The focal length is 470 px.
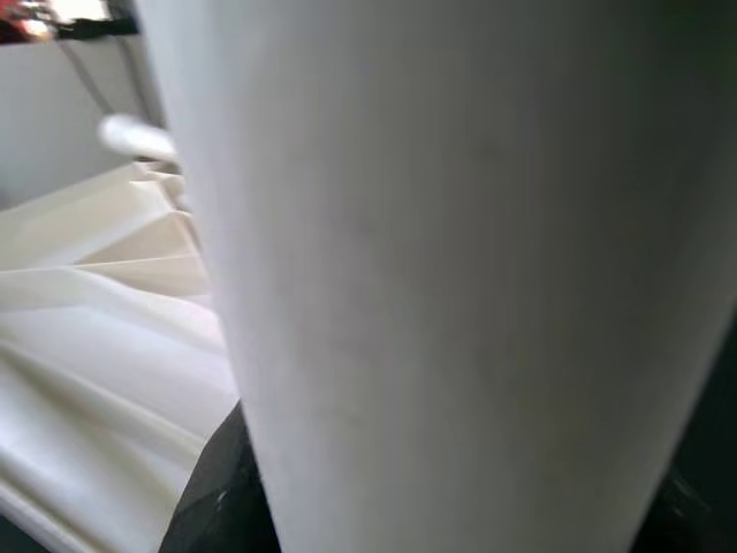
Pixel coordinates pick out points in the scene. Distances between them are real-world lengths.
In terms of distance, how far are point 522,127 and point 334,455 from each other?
1.69 inches

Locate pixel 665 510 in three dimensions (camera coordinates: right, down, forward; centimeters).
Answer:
(4.0, 3.2, 6.3)

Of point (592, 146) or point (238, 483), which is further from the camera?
point (238, 483)

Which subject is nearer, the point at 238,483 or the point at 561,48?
the point at 561,48

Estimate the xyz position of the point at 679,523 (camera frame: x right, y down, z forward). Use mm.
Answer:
(40, 33, 62)

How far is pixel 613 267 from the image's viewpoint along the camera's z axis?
0.045m

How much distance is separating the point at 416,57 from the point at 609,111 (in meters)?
0.018

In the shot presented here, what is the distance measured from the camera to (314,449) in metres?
0.059

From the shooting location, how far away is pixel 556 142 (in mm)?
43

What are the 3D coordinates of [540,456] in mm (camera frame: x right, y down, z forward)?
(19, 21, 54)

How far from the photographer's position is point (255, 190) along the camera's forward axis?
5.0cm

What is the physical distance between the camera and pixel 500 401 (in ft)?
0.164

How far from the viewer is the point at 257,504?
0.063m

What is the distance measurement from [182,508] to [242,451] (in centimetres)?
1.0

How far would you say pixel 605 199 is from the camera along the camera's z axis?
0.044m

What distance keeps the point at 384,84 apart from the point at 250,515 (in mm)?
55

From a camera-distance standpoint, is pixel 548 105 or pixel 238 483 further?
pixel 238 483

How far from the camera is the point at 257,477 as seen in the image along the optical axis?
64mm

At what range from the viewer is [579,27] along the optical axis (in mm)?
40

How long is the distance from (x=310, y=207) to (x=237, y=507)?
0.135 feet

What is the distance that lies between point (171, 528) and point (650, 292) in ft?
0.213
